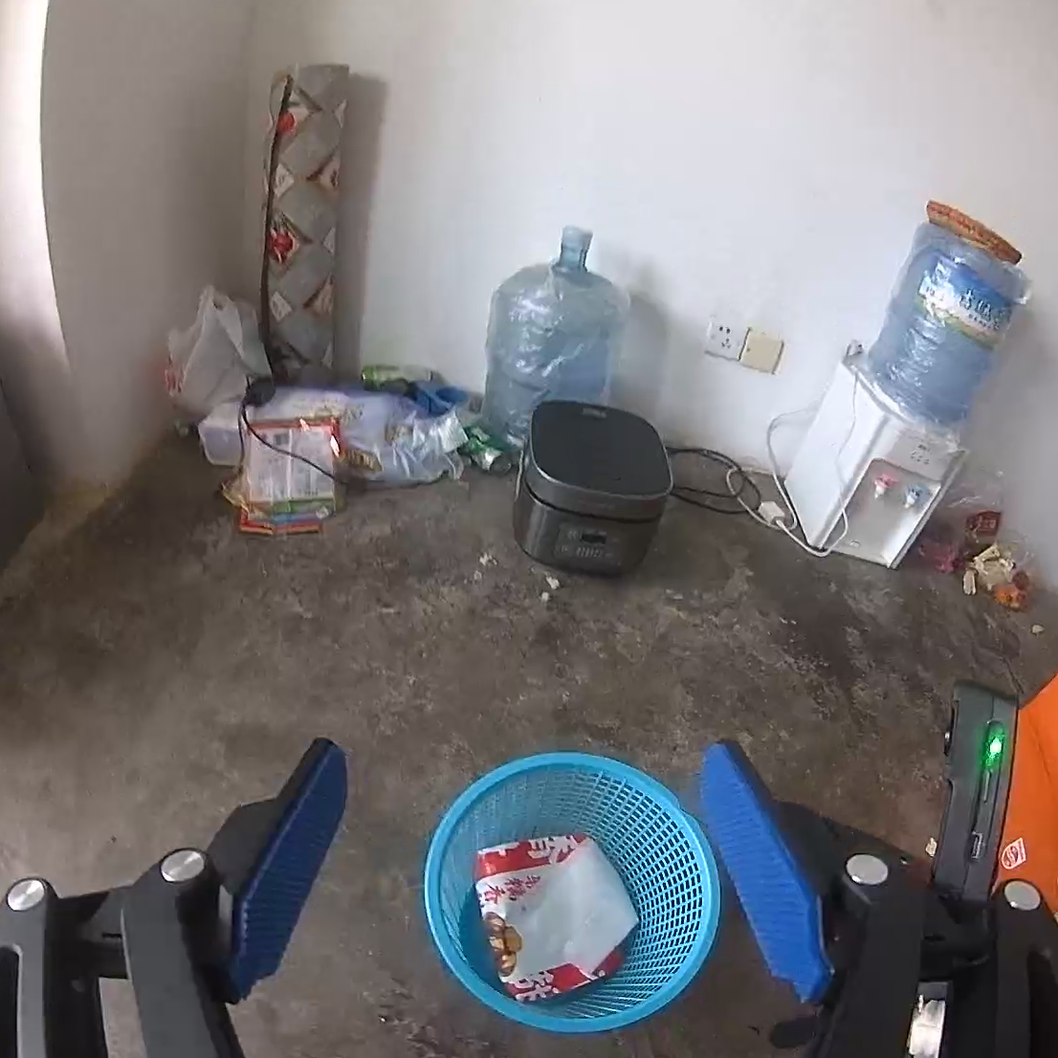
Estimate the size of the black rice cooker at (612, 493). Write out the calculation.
True size ~ 23.4 cm
Opposite edges: (518, 474), (666, 505)
Apparent size = sqrt((666 - 518)**2 + (505 - 474)**2) = 151 px
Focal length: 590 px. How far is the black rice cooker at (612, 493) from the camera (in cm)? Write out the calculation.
Depth = focal length * true size / apparent size = 590 * 23.4 / 151 = 91.4 cm
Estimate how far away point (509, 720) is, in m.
0.79
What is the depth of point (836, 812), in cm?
75.2
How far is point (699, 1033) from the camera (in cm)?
52.6
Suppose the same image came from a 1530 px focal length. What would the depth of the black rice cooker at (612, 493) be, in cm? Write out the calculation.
Depth = focal length * true size / apparent size = 1530 * 23.4 / 151 = 237.1 cm
